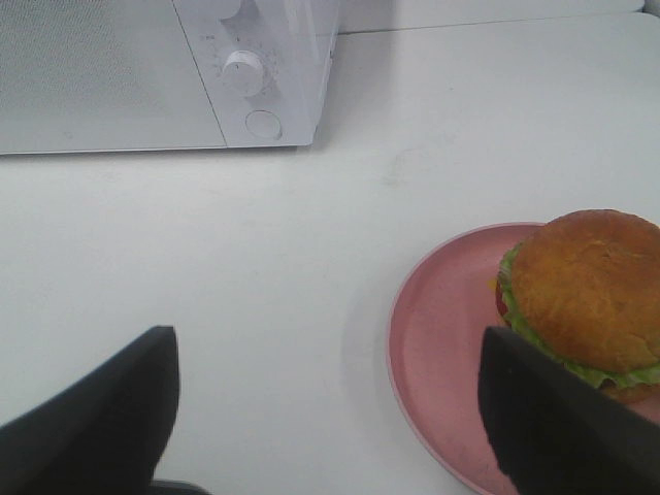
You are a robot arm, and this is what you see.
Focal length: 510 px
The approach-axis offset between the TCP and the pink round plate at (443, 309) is 24.6 centimetres.
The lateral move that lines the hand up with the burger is 14.3 centimetres to the right.
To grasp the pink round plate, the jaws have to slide right.
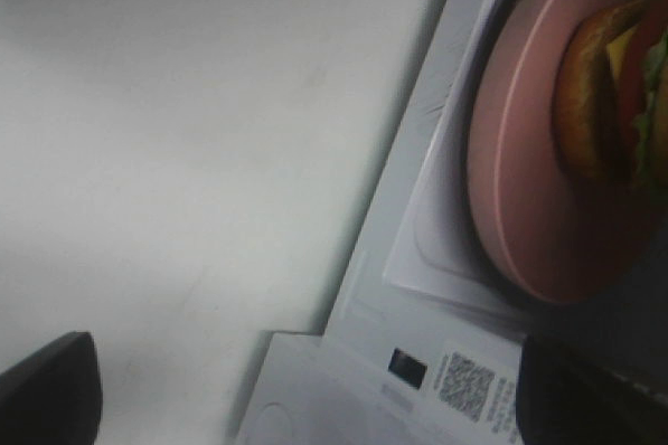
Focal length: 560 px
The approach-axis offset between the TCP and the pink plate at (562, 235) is 22.5 centimetres.
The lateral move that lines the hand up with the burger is 16.8 centimetres to the right.
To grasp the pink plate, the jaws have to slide right.
